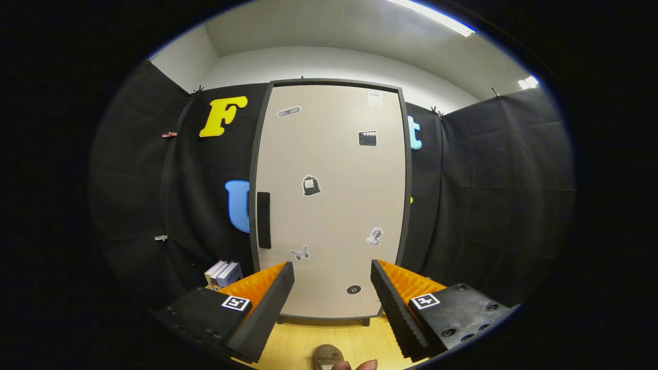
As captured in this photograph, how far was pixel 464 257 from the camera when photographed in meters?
0.70

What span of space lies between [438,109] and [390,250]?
1.38 meters

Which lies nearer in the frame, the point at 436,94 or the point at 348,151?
the point at 348,151

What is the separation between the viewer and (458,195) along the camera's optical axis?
2.756ft

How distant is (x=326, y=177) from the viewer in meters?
0.38

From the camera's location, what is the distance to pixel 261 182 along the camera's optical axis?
375 mm

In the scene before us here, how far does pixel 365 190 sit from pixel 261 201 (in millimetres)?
245

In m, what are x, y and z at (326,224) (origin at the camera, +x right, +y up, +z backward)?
(-0.015, -0.087, -0.383)

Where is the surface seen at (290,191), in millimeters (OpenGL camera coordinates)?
(-97, 1, -378)

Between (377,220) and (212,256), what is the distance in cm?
90.7

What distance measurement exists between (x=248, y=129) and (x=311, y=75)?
0.61 m

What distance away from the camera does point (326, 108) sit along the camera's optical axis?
0.38 meters

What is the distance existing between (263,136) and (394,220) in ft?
1.32

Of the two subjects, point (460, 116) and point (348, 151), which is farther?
point (460, 116)

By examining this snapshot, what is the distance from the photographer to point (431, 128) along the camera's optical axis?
1004 millimetres

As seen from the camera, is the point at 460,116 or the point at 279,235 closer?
the point at 279,235

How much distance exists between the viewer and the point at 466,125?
74.7 centimetres

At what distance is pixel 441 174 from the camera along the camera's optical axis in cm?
99.2

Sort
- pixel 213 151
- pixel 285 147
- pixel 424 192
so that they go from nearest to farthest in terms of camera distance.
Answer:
pixel 285 147
pixel 213 151
pixel 424 192

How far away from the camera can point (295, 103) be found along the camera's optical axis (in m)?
0.37

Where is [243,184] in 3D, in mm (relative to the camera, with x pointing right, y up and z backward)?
(-433, 39, -734)

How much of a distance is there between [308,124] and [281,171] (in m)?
0.15

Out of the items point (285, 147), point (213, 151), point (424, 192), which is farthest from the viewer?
point (424, 192)
